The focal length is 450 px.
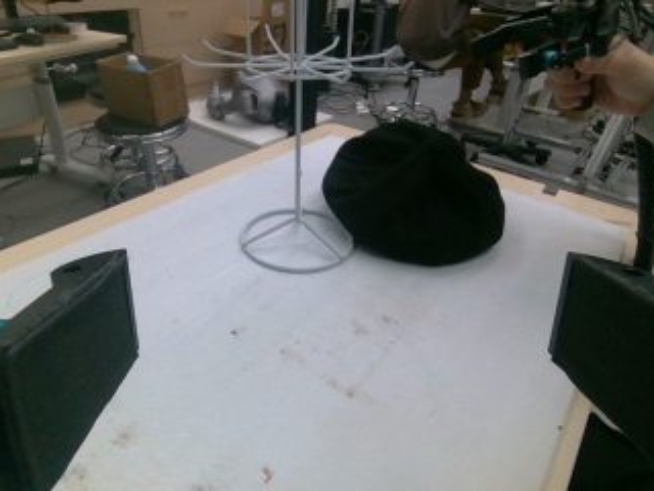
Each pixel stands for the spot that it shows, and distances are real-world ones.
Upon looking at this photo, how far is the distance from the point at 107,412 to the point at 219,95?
279.2 centimetres

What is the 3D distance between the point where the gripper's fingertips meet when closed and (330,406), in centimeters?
26.4

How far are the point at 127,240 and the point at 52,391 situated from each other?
497 mm

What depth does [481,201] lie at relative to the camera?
53.9 cm

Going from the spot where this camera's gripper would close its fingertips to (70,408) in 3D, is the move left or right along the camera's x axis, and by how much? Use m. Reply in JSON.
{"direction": "left", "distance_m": 0.043}

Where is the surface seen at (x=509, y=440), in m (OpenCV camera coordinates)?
(0.136, 0.146, 0.339)

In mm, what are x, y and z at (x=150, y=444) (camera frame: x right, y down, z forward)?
(-127, 143, 308)

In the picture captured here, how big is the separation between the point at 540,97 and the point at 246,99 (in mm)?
2097

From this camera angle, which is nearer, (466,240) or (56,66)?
(466,240)

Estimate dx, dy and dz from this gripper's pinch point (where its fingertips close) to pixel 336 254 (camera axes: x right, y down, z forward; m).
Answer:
(0.008, 0.003, 0.411)

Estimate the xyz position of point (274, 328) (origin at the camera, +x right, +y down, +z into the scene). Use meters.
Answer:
(-0.050, 0.078, 0.416)

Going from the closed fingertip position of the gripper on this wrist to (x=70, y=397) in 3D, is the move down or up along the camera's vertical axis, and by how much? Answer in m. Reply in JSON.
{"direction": "down", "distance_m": 0.017}

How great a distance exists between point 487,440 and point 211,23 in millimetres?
3199

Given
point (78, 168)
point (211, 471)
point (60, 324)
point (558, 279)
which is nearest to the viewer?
point (60, 324)

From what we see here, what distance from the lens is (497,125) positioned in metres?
2.825

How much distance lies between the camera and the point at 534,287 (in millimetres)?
507

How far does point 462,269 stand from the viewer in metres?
0.523

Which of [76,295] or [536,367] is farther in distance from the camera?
[536,367]

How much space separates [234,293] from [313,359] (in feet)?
0.384

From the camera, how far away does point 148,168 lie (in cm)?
169.5

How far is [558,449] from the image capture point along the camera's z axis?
33.8cm

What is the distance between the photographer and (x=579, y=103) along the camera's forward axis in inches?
19.84

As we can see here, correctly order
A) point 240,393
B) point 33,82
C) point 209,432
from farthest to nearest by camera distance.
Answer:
point 33,82
point 240,393
point 209,432

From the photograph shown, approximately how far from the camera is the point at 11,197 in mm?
1858

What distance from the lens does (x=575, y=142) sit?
2.807m

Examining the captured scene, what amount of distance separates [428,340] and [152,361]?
24.9 cm
